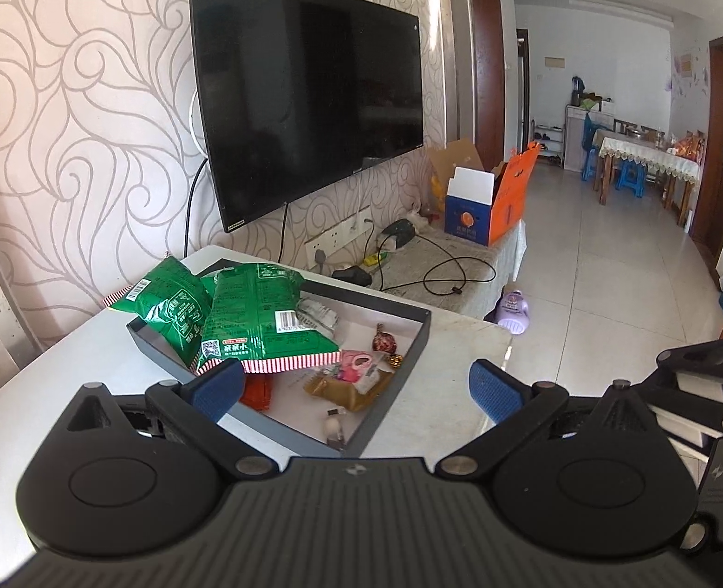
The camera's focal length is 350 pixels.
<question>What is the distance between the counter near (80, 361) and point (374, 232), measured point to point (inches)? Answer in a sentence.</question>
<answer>The distance is about 44.1 inches.</answer>
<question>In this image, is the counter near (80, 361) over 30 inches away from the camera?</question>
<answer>No.</answer>
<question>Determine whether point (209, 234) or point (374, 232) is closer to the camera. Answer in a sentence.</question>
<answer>Point (209, 234) is closer to the camera.</answer>
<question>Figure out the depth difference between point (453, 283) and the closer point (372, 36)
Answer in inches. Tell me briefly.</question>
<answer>11.4 inches, approximately.</answer>
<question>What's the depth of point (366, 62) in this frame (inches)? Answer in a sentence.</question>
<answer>It's roughly 33.8 inches from the lens.</answer>
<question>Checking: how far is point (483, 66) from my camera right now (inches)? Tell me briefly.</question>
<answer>Roughly 96.7 inches from the viewpoint.</answer>
